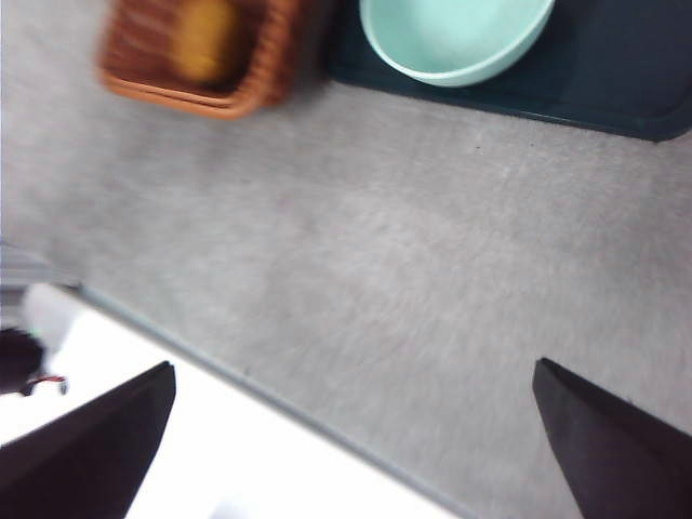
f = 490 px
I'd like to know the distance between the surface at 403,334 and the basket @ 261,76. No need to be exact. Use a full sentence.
The estimated distance from the basket @ 261,76 to the surface at 403,334 is 21 cm.
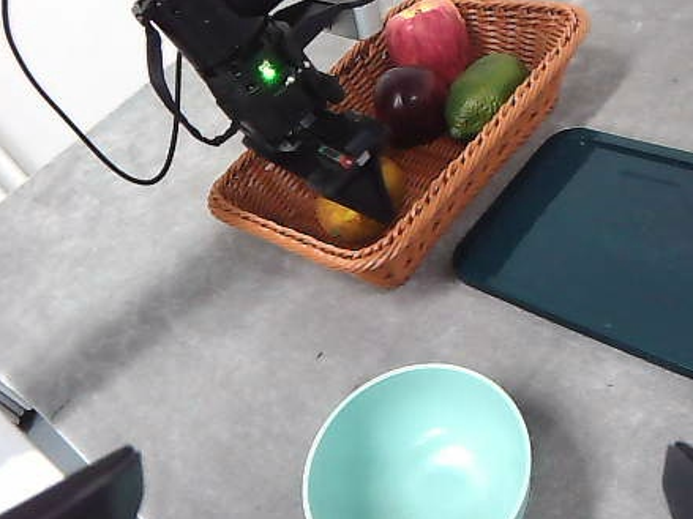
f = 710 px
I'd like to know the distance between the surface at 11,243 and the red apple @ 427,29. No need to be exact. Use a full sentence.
The estimated distance from the red apple @ 427,29 to the surface at 11,243 is 46 cm.
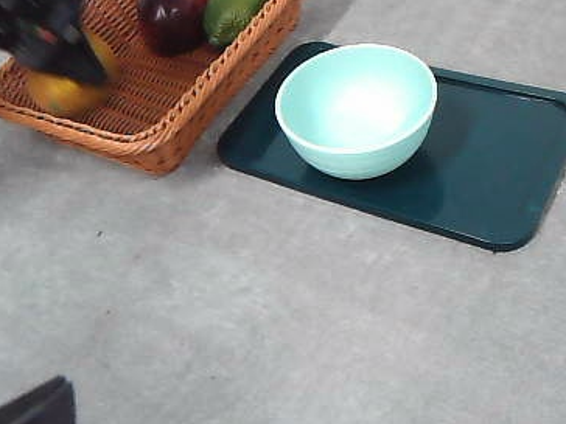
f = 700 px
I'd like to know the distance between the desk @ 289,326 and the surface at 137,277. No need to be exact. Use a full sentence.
The estimated distance from the surface at 137,277 to the desk @ 289,326 is 13 cm.
